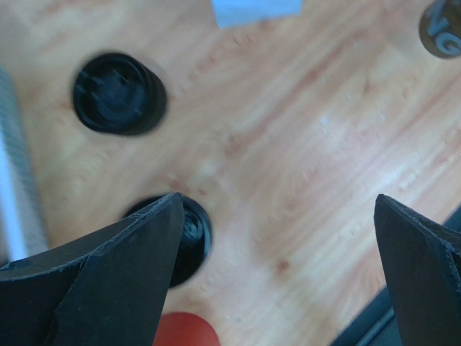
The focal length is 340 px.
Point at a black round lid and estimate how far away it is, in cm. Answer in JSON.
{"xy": [118, 90], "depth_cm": 38.1}
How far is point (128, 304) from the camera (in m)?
0.10
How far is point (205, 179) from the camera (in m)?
0.45
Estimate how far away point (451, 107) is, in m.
0.47
